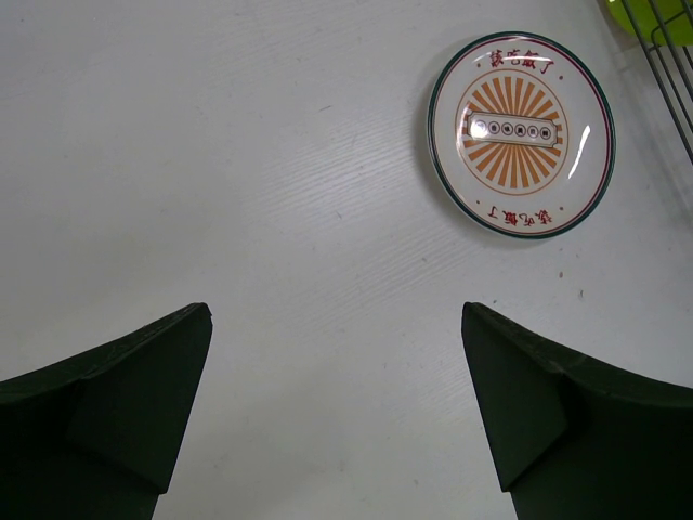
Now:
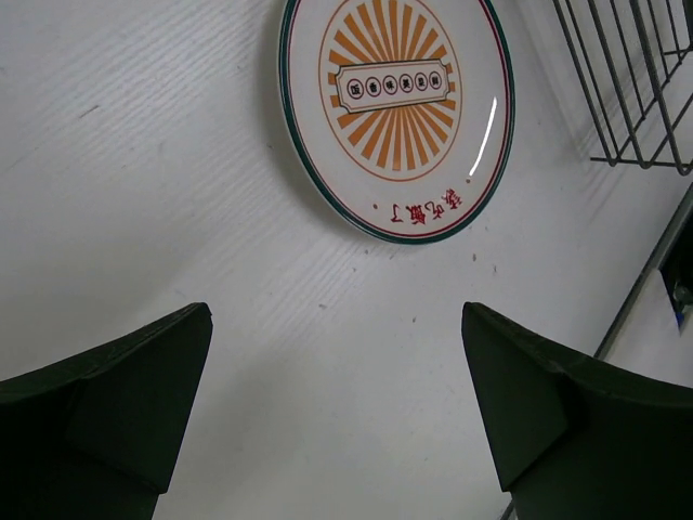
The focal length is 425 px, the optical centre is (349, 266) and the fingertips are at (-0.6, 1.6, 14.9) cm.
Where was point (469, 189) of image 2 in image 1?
[561, 214]
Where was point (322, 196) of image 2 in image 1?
[441, 183]
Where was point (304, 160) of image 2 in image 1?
[434, 159]
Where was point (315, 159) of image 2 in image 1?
[442, 161]
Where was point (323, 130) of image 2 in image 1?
[451, 145]
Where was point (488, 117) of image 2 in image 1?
[588, 167]
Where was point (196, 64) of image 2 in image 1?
[385, 95]
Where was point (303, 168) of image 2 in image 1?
[432, 163]
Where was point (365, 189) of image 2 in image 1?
[473, 189]
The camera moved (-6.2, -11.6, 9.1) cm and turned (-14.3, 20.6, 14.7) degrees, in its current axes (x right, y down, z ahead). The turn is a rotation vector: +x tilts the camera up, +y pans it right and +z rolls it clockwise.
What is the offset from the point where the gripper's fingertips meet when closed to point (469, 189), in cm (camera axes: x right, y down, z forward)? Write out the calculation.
Same point in image 1: (561, 214)
Lens distortion: small
Corrected for the turn = (561, 214) rotated by (14.3, -20.6, -14.7) degrees = (370, 79)
Shift in y = 79 - 189 = -110 px
Pixels from centre = 79 - 266 = -187 px
Depth = (focal length * move down - pixels from centre * move ahead) / shift = (425 * (-11.6) - (-187) * 9.1) / (-110) = (-4930 - (-1701.7)) / (-110) = -3228.3 / (-110) = 29.3 cm
Right of the camera = (x - centre x) * depth / focal length = (469 - 349) * 29.3 / 425 = 8.3 cm
Down from the camera = (y - centre y) * depth / focal length = (189 - 266) * 29.3 / 425 = -5.3 cm
Offset = (right, down, depth) - fingertips = (8.3, -5.3, 29.3) - (-0.6, 1.6, 14.9) = (8.9, -6.9, 14.4) cm
Would the fingertips close on that exact spot? no
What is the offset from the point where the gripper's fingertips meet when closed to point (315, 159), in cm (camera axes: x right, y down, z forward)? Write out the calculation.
Same point in image 1: (442, 161)
Lens distortion: small
Corrected for the turn = (442, 161) rotated by (14.3, -20.6, -14.7) degrees = (242, 36)
Shift in y = 36 - 159 = -123 px
Pixels from centre = 36 - 266 = -230 px
Depth = (focal length * move down - pixels from centre * move ahead) / shift = (425 * (-11.6) - (-230) * 9.1) / (-123) = (-4930 - (-2093)) / (-123) = -2837 / (-123) = 23.1 cm
Right of the camera = (x - centre x) * depth / focal length = (315 - 349) * 23.1 / 425 = -1.8 cm
Down from the camera = (y - centre y) * depth / focal length = (159 - 266) * 23.1 / 425 = -5.8 cm
Offset = (right, down, depth) - fingertips = (-1.8, -5.8, 23.1) - (-0.6, 1.6, 14.9) = (-1.2, -7.4, 8.2) cm
Would the fingertips close on that exact spot? no
